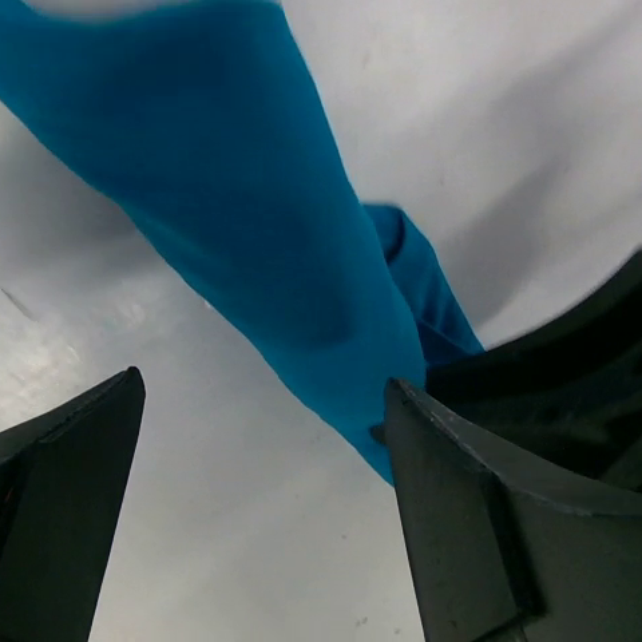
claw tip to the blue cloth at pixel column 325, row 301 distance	57 millimeters.
